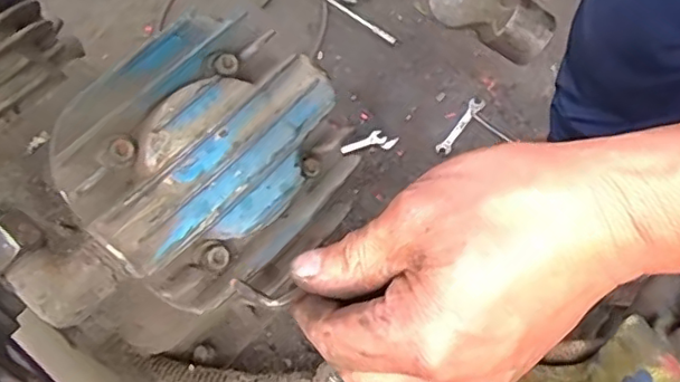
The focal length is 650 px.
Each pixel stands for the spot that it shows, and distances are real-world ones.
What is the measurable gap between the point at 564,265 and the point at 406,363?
58 millimetres

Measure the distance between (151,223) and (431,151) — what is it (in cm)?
94.1

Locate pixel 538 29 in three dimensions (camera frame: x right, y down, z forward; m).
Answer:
(0.122, -0.099, 0.397)

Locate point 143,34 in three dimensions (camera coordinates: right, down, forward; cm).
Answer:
(-45.3, -36.2, 148.8)

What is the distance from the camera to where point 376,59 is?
1322 mm

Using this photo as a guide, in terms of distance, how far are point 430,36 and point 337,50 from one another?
0.636 ft

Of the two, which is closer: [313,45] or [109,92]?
[109,92]

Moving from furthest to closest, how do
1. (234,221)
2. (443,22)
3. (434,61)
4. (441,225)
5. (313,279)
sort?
1. (434,61)
2. (443,22)
3. (234,221)
4. (313,279)
5. (441,225)

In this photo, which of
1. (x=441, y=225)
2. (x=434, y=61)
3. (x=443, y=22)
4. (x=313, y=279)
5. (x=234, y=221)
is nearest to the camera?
(x=441, y=225)

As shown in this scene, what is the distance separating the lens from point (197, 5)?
151.6 centimetres

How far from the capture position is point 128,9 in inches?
58.94

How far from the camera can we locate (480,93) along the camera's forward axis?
4.025 ft

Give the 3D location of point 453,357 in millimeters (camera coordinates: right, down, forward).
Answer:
(35, 52, 200)

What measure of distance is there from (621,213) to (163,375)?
361 mm

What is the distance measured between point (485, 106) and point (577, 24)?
1.934 ft

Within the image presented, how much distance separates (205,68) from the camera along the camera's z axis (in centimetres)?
29.5

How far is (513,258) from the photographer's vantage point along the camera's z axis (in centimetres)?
20.0

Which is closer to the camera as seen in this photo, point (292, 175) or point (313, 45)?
point (292, 175)

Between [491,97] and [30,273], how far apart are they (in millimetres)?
1070

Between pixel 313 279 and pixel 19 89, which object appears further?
pixel 19 89

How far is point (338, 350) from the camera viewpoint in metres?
0.223

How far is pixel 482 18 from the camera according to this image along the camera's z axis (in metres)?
0.394

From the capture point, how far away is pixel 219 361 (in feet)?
1.603
